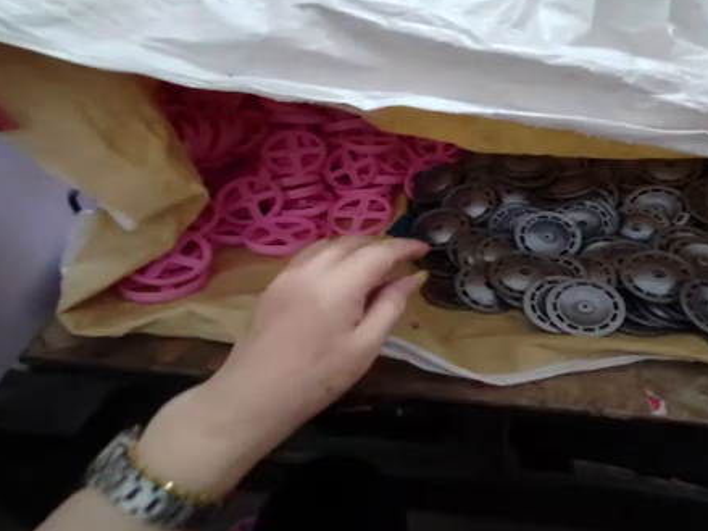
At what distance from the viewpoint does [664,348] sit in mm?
338

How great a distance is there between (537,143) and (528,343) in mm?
198

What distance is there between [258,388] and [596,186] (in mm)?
350

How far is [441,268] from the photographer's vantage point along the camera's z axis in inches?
17.99

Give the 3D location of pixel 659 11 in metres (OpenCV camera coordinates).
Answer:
(0.381, -0.424, 0.522)

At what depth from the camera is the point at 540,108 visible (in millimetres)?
246

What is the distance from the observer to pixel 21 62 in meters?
0.342

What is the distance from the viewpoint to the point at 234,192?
1.828ft

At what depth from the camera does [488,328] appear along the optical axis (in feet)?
1.315

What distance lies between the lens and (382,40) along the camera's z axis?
262mm

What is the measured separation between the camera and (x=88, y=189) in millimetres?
390

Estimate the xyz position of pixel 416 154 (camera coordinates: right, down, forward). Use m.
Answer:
(0.073, -0.171, 0.589)

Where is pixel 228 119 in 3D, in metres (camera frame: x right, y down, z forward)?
(-0.135, -0.215, 0.587)

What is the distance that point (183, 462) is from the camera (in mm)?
248

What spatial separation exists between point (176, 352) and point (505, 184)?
0.325 m
